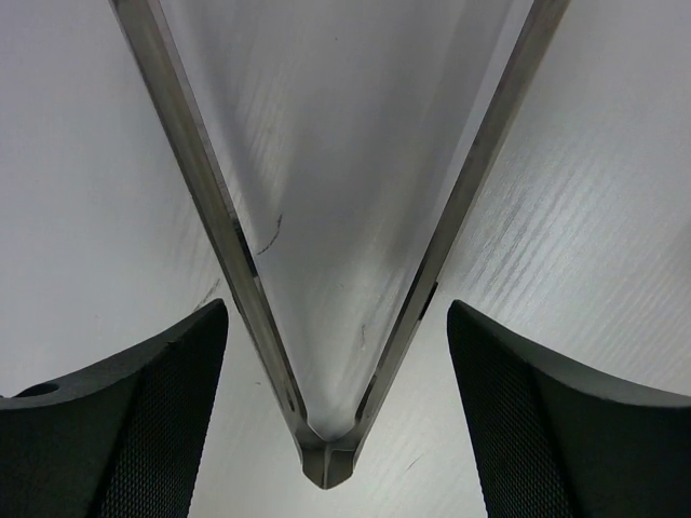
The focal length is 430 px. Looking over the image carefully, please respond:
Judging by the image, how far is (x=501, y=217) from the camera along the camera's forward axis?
143 millimetres

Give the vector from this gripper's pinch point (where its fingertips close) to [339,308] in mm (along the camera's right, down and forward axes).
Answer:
(1, 0, 16)

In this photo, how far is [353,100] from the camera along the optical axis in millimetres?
130

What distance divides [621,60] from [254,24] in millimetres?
106

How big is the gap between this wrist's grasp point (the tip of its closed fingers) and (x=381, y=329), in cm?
2.8

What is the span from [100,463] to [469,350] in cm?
9.8

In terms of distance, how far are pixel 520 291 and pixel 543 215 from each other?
3.0 cm

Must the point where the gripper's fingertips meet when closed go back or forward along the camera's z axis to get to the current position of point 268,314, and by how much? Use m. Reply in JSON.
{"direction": "forward", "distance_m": 0.020}

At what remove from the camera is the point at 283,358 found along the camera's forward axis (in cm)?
17.8

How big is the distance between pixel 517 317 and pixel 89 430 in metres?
0.14

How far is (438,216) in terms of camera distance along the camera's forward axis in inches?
5.72

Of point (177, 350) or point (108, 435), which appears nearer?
point (108, 435)

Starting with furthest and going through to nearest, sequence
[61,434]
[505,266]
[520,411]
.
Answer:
[505,266]
[520,411]
[61,434]

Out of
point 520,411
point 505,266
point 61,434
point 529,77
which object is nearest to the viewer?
point 61,434

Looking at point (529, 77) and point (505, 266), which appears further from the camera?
point (505, 266)

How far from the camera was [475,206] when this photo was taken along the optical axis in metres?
0.14

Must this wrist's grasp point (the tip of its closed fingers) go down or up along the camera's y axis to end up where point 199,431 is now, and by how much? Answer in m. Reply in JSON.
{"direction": "down", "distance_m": 0.030}

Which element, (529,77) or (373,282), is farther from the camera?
(373,282)

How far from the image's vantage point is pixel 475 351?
122 millimetres

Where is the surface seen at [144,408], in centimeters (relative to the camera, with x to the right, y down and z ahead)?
(-4.2, 3.0, 8.7)

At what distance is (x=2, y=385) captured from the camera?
7.94 inches

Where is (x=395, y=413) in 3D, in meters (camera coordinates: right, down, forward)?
(0.022, 0.068, 0.190)

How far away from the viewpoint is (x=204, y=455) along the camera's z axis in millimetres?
213

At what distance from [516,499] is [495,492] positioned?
1.5 cm

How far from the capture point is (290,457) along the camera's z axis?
0.21 m

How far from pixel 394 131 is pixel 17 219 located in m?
0.14

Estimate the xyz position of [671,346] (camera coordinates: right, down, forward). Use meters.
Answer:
(0.125, 0.033, 0.162)
